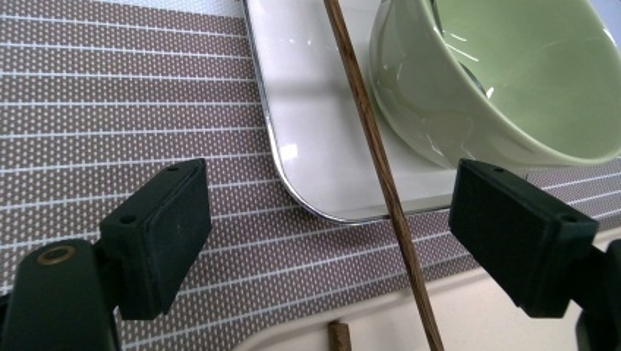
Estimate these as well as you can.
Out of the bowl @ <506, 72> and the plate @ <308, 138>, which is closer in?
plate

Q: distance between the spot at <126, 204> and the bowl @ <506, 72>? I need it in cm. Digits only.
20.2

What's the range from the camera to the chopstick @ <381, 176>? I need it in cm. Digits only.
13.3

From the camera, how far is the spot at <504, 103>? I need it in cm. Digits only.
18.2

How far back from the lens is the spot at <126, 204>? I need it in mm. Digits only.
72

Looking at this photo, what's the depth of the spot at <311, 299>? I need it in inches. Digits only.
5.0

